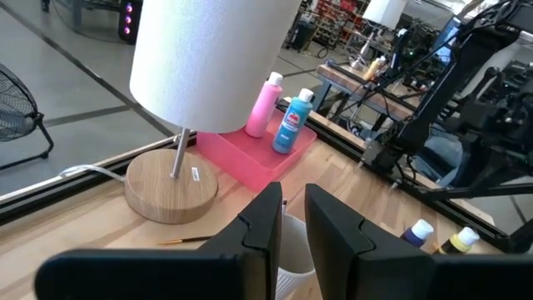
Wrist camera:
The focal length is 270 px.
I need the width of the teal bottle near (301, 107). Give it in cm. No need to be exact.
About 5 centimetres.
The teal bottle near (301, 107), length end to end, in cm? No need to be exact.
Probably 16 centimetres.
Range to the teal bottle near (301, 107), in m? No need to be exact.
About 0.61 metres.
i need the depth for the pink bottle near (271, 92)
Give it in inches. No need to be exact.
About 25 inches from the camera.
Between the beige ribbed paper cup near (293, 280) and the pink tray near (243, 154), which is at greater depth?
The pink tray is more distant.
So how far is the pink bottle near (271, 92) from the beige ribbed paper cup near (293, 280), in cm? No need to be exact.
Estimated: 45 centimetres.
